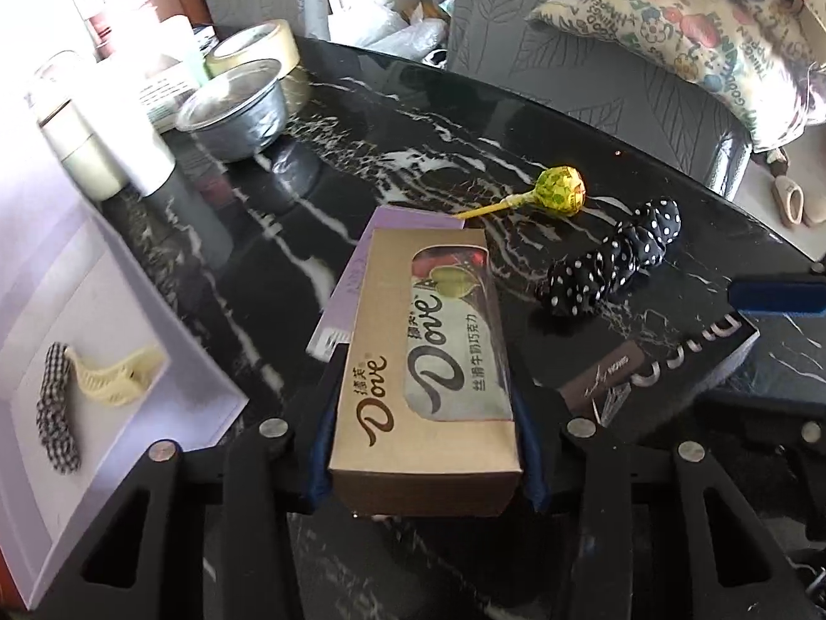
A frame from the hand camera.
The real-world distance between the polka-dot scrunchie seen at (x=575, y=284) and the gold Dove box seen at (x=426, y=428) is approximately 0.102 m.
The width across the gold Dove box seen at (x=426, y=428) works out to 0.042 m.
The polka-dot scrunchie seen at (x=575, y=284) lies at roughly 0.157 m from the camera.
